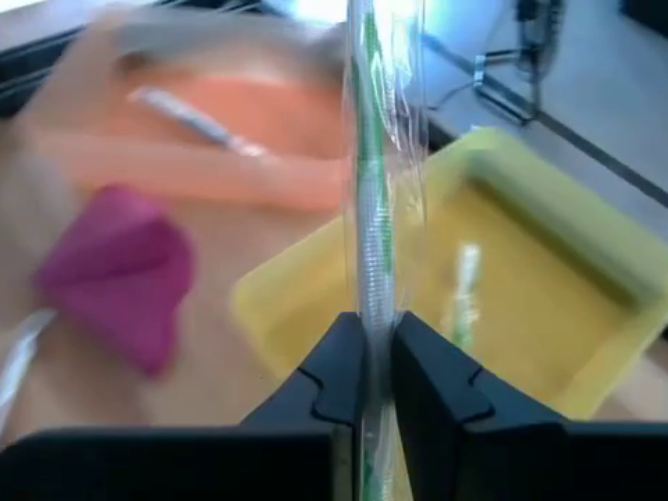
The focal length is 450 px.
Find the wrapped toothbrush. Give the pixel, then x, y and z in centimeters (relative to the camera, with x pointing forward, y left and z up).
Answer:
[369,167], at (8.8, -0.7, 1.6)

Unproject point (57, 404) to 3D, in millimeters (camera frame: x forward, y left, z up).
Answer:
(284, 175, -97)

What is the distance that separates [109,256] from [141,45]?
0.847ft

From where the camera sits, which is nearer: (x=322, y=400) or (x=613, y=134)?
(x=322, y=400)

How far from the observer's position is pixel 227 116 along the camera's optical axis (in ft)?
1.450

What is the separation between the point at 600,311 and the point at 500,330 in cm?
8.1

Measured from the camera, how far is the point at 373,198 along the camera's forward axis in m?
0.086

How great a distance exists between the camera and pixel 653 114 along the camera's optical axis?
1.894 metres

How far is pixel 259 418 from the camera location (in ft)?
0.192

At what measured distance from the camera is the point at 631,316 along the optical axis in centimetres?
33.0

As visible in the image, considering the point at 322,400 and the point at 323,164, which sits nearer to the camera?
the point at 322,400

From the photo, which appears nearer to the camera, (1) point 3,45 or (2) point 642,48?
(1) point 3,45

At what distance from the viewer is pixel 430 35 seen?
2.153 metres

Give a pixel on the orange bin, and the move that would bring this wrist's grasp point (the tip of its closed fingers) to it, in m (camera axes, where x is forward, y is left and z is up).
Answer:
(205, 117), offset (0.324, 0.135, 0.146)

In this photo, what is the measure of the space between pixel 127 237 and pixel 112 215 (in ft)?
0.092

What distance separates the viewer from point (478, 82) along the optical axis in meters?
1.938

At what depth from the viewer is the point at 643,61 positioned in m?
2.118

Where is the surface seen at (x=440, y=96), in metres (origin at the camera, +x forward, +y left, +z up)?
(1.883, -0.448, 0.646)

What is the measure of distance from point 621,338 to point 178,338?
1.032ft
